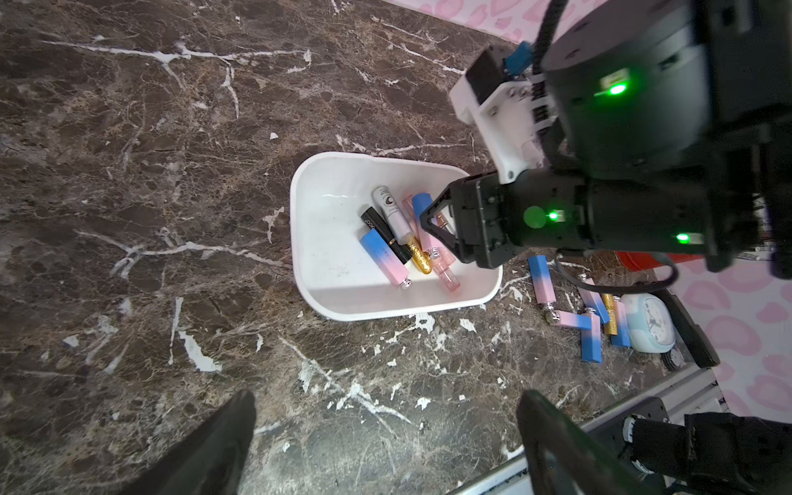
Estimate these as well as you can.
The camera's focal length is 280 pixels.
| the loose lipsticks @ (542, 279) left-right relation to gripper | Right. |
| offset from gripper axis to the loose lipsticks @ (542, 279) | Right by 24.1 cm / down by 14.6 cm. |
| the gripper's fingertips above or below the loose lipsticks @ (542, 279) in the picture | Below. |
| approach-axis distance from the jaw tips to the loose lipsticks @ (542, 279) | 29.7 cm. |
